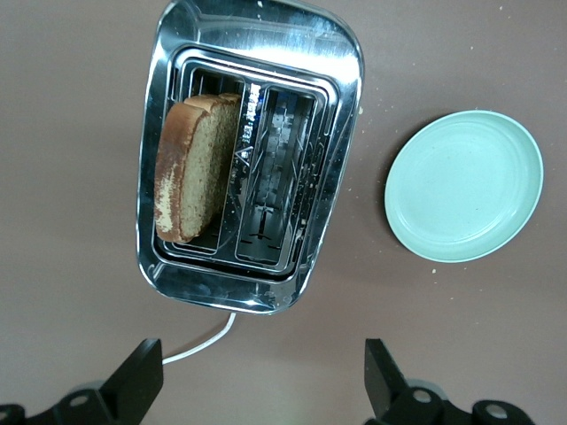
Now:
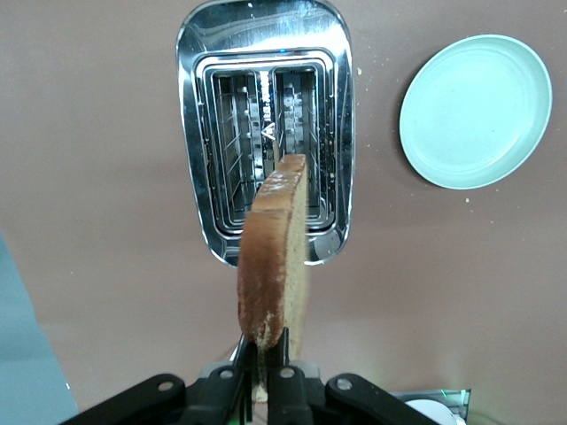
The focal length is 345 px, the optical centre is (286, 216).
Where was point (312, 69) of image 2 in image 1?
[312, 97]
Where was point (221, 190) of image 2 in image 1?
hidden
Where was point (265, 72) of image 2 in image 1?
[257, 85]
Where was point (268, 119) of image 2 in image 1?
[247, 140]
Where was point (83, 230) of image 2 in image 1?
[6, 197]
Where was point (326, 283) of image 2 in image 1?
[268, 321]
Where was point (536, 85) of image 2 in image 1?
[528, 176]
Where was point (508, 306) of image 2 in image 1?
[446, 385]
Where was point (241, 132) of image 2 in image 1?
hidden
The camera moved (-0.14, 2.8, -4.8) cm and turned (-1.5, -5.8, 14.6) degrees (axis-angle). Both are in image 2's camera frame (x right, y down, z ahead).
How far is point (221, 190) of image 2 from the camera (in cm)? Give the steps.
Match in image 1: hidden, so can't triangulate
Estimated depth ~ 32.0 cm
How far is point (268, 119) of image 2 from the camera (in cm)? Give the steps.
Match in image 1: (247, 140)
Lens distortion: small
Without the rotation = (247, 140) rotated by (1.5, 5.8, -14.6) degrees = (263, 139)
Disparity in y = 139 - 119 = 20 px
Pixels from centre = 139 - 216 = -77 px
Depth = (focal length * move down - pixels from centre * move ahead) / disparity = (345 * 2.8 - (-77) * (-4.8)) / 20 = (966 - 369.6) / 20 = 596.4 / 20 = 29.8 cm
